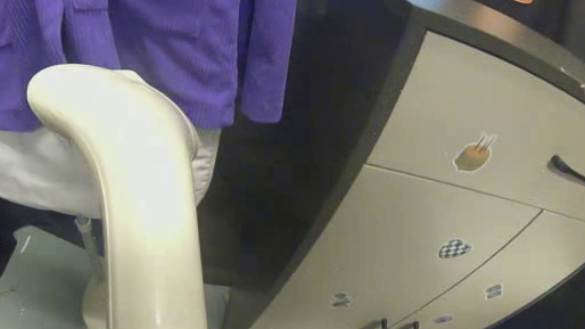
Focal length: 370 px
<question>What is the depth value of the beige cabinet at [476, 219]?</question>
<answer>approximately 414 millimeters</answer>
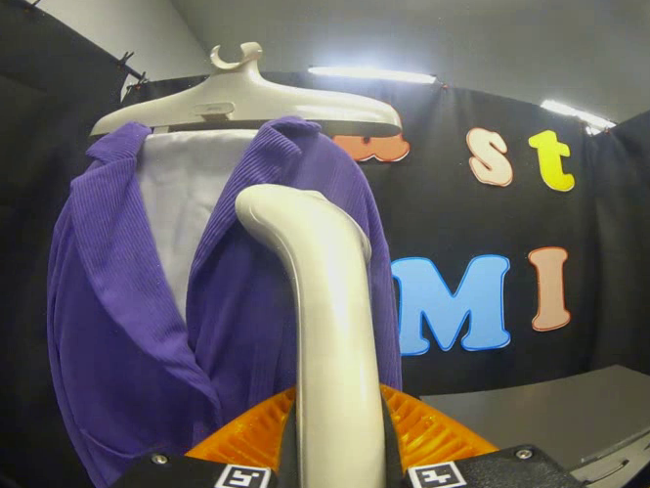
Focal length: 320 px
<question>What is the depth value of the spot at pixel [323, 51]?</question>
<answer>approximately 2408 millimeters</answer>
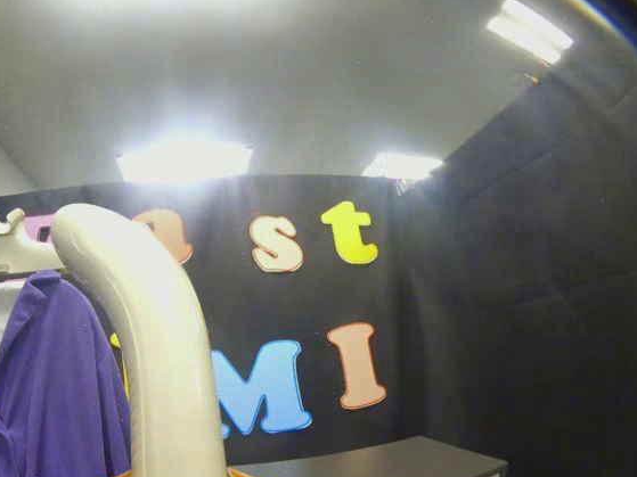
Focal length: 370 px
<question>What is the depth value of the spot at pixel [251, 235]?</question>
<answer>approximately 1237 millimeters</answer>
